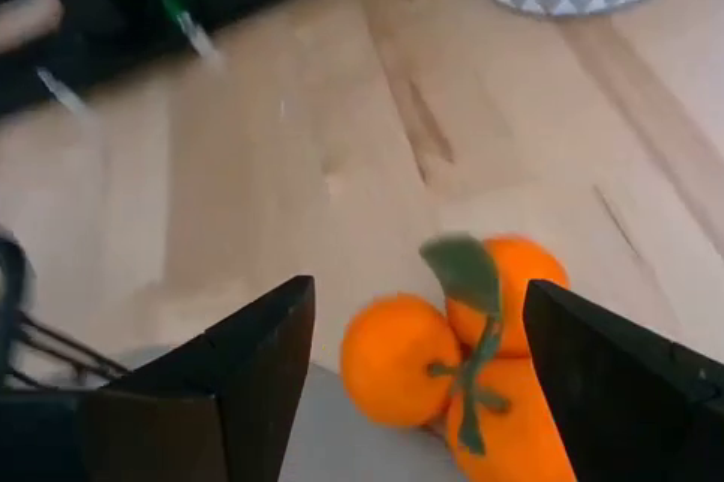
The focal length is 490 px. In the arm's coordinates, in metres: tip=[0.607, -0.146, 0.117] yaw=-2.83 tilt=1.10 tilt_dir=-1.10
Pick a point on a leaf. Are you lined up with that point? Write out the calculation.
Leaf: at (454, 255)
Going straight down, the gripper lands at: (469, 397)
Error right in the image: about 0.003 m
Error up in the image: about 0.044 m
Image right, in the arm's axes = (cos(yaw), sin(yaw)) = (cos(-2.83), sin(-2.83)) = (-0.952, -0.307)
Image up, in the arm's axes = (-sin(yaw), cos(yaw)) = (0.307, -0.952)
Move = error right * image right + error up * image up = 0.003 * (-0.952, -0.307) + 0.044 * (0.307, -0.952) = (0.011, -0.043) m
New position = tip + move = (0.607, -0.146) + (0.011, -0.043) = (0.618, -0.189) m
Distance to move = sqrt(0.011^2 + (-0.043)^2) = 0.044 m
Lined up (within 0.02 m)? 0.044 >= 0.02, so no
